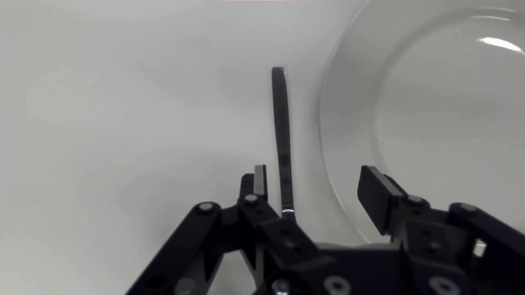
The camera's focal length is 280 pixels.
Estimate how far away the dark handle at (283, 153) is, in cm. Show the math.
True size ≈ 11.3 cm
Edge pixels: (278, 66), (287, 209)
Size in pixels = √((287 - 278)² + (209 - 66)²) = 143 px
Depth = focal length · true size / size in pixels = 280 · 11.3 / 143 = 22.1 cm
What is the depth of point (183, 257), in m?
0.088
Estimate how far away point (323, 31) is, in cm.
22.7
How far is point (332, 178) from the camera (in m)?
0.198
